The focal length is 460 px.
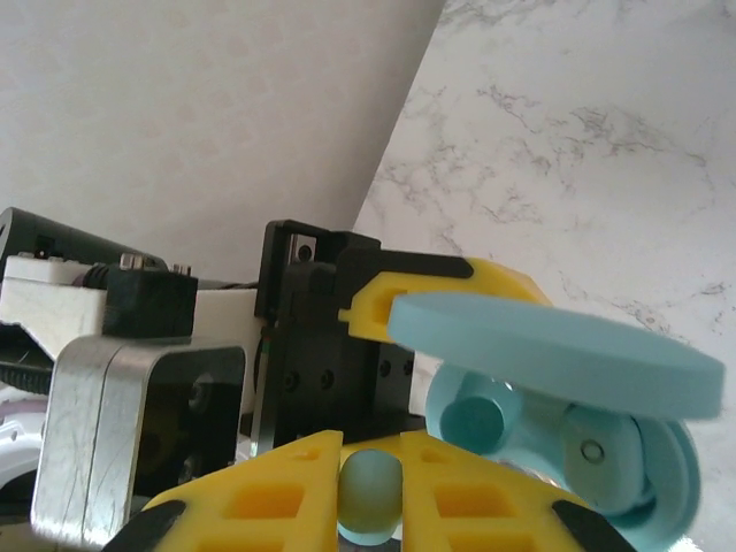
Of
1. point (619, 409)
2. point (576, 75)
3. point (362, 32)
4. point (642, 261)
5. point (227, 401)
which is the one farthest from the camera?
point (362, 32)

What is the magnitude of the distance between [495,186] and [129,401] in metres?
0.451

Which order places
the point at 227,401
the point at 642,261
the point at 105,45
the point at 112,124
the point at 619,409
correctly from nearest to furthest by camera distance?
1. the point at 619,409
2. the point at 227,401
3. the point at 642,261
4. the point at 105,45
5. the point at 112,124

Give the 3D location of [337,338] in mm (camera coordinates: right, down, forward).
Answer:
(-10, 19, 149)

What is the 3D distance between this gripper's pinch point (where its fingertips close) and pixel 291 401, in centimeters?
5.6

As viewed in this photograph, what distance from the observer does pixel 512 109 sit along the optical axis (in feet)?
1.572

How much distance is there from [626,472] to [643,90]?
385 millimetres

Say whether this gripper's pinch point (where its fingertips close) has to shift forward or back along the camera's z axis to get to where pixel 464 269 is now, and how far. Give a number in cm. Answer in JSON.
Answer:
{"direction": "forward", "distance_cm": 2.7}

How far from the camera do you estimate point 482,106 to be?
0.517 metres

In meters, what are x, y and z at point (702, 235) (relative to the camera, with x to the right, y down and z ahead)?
(0.234, -0.031, 0.316)

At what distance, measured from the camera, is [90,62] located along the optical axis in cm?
50.6

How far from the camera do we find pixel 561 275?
1.311ft

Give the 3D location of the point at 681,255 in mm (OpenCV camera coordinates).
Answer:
(226, -17, 324)

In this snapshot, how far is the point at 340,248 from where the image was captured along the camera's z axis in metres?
0.165

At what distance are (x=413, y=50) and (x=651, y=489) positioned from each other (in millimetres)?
719

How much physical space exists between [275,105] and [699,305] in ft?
1.781

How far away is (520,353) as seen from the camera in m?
0.068

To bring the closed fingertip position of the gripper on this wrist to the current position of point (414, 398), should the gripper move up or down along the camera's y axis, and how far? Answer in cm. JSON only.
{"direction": "down", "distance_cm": 10.3}

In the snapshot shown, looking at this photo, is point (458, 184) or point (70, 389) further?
point (458, 184)

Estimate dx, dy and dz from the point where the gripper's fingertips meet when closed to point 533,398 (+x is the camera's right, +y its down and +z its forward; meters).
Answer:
(0.037, -0.009, 0.008)

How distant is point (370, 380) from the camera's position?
159mm

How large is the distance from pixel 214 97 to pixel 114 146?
0.138m

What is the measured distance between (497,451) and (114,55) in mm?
598

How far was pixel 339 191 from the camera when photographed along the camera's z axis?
73.5 cm

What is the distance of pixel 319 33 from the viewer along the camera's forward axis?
0.614 meters

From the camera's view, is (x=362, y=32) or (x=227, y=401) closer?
(x=227, y=401)

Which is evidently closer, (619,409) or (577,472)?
(619,409)
